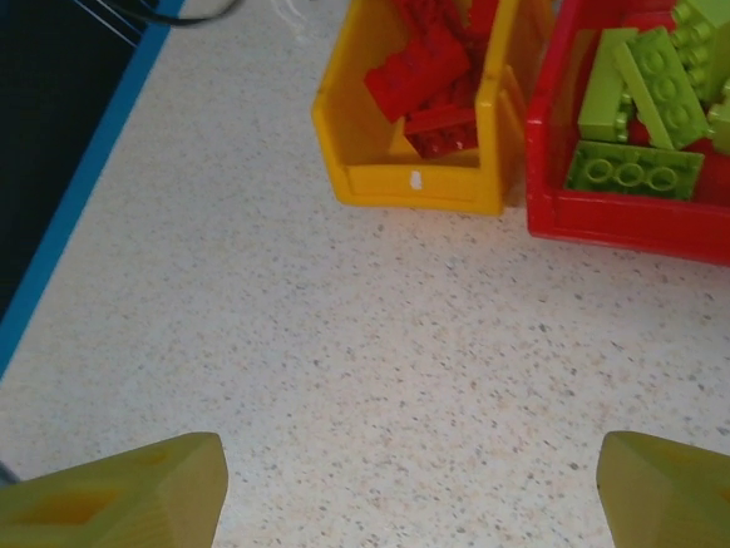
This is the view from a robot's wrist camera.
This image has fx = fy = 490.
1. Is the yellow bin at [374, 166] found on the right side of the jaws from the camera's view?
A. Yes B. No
B
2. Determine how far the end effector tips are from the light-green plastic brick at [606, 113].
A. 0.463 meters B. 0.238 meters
B
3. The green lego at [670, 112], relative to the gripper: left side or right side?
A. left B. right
B
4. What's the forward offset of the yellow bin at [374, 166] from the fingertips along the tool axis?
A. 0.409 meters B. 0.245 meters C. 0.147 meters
B
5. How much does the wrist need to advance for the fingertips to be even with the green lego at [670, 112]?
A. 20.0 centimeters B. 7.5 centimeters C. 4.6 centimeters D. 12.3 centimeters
A
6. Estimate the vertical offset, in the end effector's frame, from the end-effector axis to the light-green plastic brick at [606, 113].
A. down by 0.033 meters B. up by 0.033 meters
B
